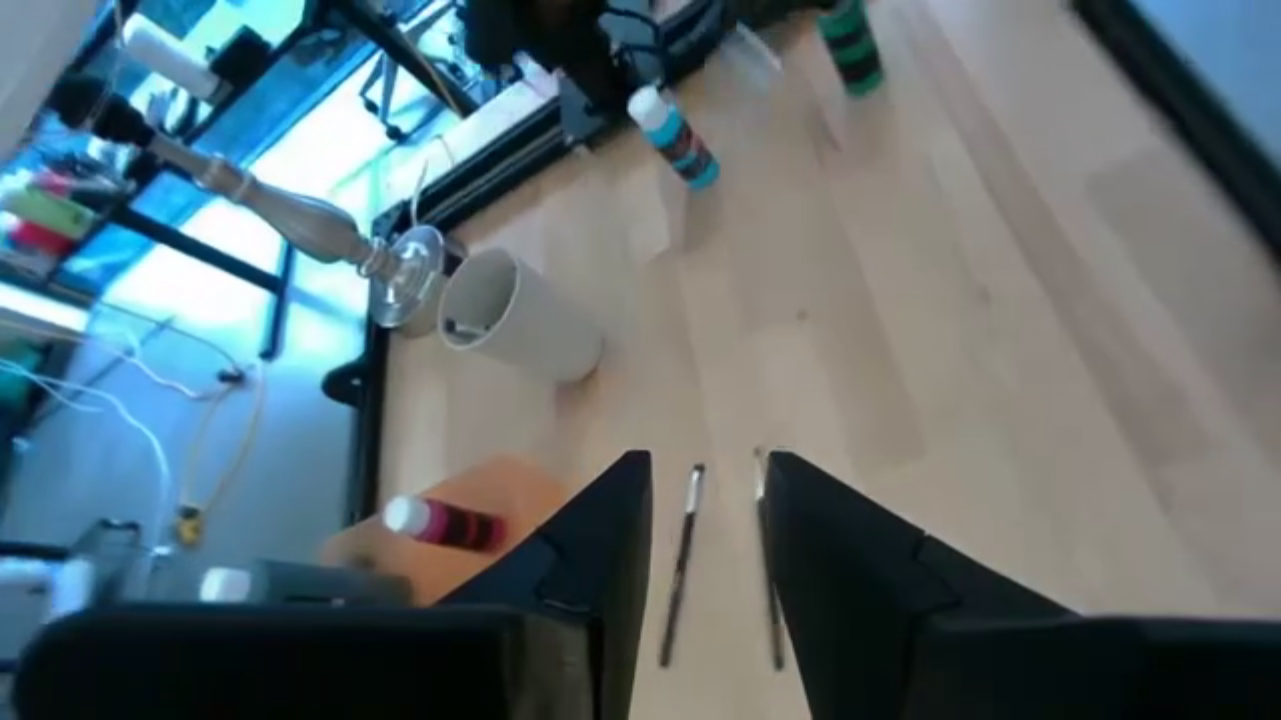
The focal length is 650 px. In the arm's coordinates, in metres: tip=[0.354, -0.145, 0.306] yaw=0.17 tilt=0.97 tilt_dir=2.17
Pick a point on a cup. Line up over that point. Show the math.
Cup: at (509, 321)
Spot straight below the gripper: (975, 639)
Gap right in the image: about -0.245 m
Gap up in the image: about 0.218 m
Image right, in the arm's axes = (cos(yaw), sin(yaw)) = (cos(0.17), sin(0.17)) = (0.986, 0.169)
Image up, in the arm's axes = (-sin(yaw), cos(yaw)) = (-0.169, 0.986)
Move = gap right * image right + gap up * image up = -0.245 * (0.986, 0.169) + 0.218 * (-0.169, 0.986) = (-0.278, 0.174) m
Target = tip + move = (0.354, -0.145) + (-0.278, 0.174) = (0.076, 0.029) m
Length of the move = sqrt((-0.278)^2 + 0.174^2) = 0.328 m
Lined up already (within 0.02 m)? 0.328 >= 0.02, so no
